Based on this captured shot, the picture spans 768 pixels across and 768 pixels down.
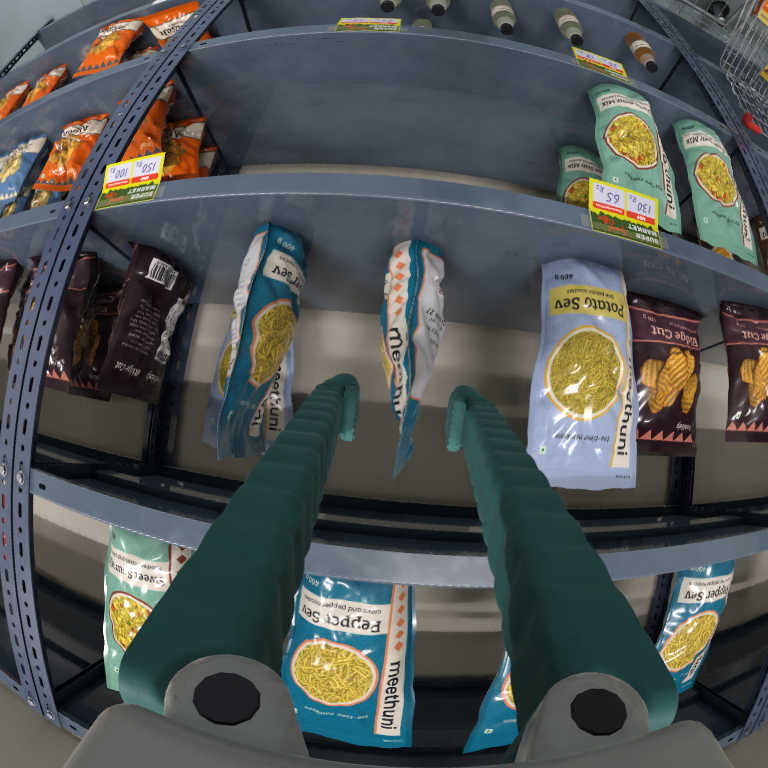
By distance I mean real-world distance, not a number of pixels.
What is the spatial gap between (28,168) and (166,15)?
1.846 ft

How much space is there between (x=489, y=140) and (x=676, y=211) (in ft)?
1.431

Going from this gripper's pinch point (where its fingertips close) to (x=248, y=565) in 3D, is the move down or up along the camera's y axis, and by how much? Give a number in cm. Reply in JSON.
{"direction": "down", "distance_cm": 1.9}

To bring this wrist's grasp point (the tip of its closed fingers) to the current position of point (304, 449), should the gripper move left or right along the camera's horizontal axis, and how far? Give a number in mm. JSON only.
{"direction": "left", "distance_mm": 47}

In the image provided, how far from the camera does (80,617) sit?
1.943 feet

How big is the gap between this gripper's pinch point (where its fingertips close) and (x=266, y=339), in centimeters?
21.6

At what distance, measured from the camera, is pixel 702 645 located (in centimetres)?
36.3

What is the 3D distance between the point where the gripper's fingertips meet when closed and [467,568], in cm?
16.8

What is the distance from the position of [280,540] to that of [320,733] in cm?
54.9

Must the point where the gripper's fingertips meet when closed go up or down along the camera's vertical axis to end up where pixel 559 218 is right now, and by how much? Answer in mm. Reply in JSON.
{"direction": "up", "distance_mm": 218}

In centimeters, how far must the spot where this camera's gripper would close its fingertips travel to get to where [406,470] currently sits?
46.9

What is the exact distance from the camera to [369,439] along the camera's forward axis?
756mm

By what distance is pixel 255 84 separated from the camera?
59.1cm

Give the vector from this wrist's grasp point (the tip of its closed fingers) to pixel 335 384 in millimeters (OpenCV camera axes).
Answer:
(-51, -21, -16)

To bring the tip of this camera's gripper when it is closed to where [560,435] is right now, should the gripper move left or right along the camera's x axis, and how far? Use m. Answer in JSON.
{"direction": "right", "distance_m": 0.211}

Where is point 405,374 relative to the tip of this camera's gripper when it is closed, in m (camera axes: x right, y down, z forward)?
(0.010, -0.032, 0.136)

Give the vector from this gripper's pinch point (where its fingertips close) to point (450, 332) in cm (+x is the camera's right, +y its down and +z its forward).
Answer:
(12.5, -13.0, 49.3)

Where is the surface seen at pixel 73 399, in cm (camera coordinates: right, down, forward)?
(-80.8, 4.0, 76.8)

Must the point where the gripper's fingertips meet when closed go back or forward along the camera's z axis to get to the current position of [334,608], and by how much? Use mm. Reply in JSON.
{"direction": "forward", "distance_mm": 66}

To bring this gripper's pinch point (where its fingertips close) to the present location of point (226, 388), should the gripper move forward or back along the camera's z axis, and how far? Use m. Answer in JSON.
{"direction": "forward", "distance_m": 0.106}
